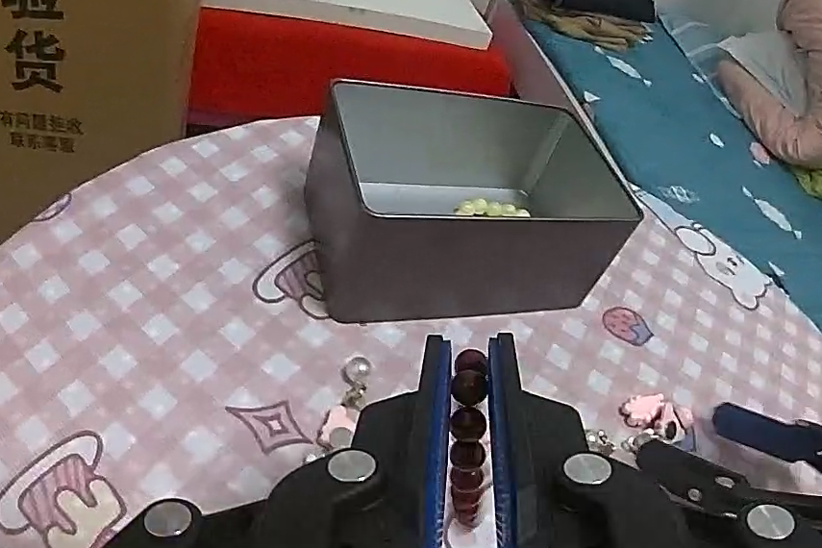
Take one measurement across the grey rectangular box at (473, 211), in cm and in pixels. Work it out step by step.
Physical span ≈ 11.6 cm
Opposite edges: (473, 95), (473, 315)
Span in the image = 315 - 95 = 220 px
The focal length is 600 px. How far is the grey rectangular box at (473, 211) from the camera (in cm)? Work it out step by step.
Depth = focal length · physical span / span in the image = 600 · 11.6 / 220 = 31.6 cm
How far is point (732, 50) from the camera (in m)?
1.54
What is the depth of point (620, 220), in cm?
27.6
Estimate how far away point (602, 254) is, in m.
0.29
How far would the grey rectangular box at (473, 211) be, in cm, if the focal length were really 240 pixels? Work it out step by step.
Depth = focal length · physical span / span in the image = 240 · 11.6 / 220 = 12.7 cm
